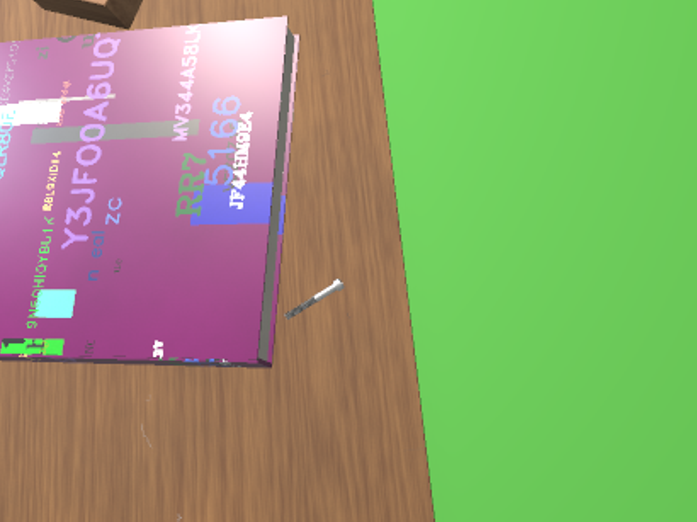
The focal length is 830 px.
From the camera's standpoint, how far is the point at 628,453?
300 millimetres

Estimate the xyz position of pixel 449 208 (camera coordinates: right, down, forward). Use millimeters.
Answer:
(42, -22, 341)

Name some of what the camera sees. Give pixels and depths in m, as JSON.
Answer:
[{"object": "book", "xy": [68, 201], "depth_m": 0.367}, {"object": "bolt", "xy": [315, 298], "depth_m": 0.340}]

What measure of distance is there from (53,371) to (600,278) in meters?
0.235

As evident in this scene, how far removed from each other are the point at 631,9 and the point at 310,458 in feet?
0.741

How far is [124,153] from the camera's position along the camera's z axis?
0.365 meters

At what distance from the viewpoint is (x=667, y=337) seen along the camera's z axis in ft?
1.006

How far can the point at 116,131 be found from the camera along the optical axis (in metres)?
0.370

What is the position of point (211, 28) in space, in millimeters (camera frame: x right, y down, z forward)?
(-62, -106, 371)

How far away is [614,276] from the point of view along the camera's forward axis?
0.317 m

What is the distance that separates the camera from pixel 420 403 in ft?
1.060

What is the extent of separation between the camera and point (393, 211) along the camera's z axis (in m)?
0.345

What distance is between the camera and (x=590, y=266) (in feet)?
1.050
